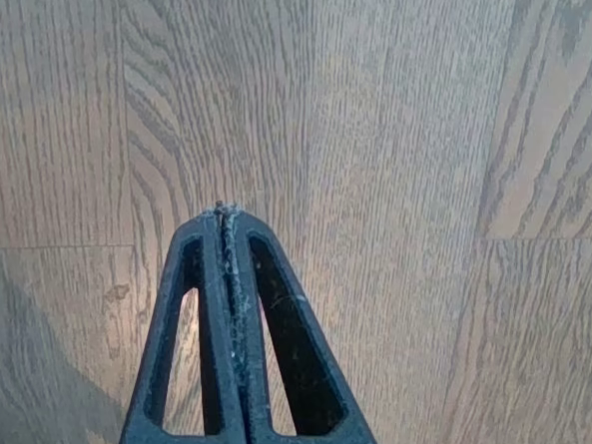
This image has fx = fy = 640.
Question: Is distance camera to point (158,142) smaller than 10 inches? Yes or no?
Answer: No.

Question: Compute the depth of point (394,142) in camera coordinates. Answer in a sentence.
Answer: In camera coordinates, point (394,142) has a depth of 18.2 inches.

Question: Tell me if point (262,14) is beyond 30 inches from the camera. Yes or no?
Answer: No.

